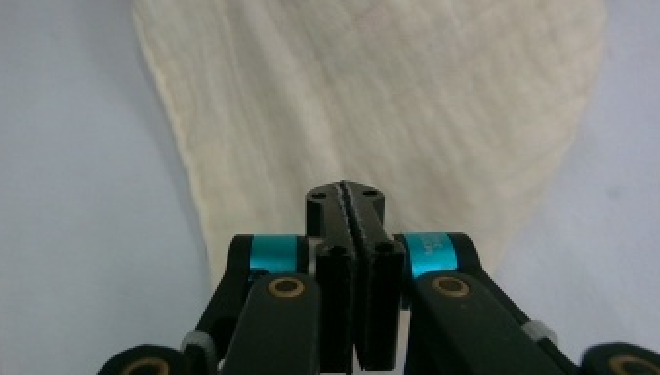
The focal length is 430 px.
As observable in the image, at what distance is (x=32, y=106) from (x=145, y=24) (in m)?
0.057

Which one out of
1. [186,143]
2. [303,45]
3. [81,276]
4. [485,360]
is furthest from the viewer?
[303,45]

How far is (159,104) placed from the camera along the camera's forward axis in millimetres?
158

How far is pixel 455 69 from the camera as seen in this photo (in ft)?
0.539

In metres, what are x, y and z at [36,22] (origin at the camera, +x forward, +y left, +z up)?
(0.179, 0.130, 0.073)

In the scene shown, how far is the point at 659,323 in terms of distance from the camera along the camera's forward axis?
0.122m

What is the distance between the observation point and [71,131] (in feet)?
0.500

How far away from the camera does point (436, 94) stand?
0.159 metres

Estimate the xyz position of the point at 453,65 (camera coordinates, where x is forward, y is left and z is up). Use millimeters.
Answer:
(165, -46, 46)

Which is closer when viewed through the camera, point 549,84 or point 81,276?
point 81,276

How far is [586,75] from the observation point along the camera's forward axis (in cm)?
16.3

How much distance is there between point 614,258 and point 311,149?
3.86 inches

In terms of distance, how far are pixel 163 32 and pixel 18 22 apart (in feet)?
0.226

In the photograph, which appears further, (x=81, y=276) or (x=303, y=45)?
(x=303, y=45)

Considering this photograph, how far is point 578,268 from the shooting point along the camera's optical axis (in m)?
0.130

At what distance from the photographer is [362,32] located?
0.173m

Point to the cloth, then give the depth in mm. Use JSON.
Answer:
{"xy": [371, 69], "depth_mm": 165}

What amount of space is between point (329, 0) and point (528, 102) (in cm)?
8.9
